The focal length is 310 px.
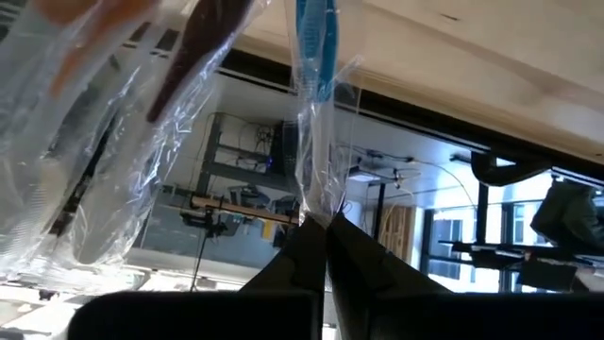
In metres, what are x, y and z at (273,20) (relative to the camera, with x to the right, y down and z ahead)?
(-0.022, -0.108, 0.216)

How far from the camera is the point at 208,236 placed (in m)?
3.12

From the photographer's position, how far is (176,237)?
3436 millimetres

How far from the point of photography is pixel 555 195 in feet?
7.18

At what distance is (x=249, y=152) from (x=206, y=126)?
534 millimetres

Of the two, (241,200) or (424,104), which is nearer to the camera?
(424,104)

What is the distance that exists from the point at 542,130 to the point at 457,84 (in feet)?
0.39

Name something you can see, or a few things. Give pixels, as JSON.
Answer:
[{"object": "blue toothbrush", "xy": [313, 38]}]

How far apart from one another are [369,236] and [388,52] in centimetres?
18.3

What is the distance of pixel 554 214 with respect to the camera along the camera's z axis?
6.975 feet

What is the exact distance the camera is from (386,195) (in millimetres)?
4072

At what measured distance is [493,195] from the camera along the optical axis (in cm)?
321.0

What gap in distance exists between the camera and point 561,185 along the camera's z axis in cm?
219.8

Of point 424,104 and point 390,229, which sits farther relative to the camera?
point 390,229

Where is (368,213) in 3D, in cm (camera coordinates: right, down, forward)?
(86.8, 55.3, 412.5)

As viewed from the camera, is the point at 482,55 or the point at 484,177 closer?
the point at 482,55

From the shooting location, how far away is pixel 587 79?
211mm

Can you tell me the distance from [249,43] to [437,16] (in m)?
0.14
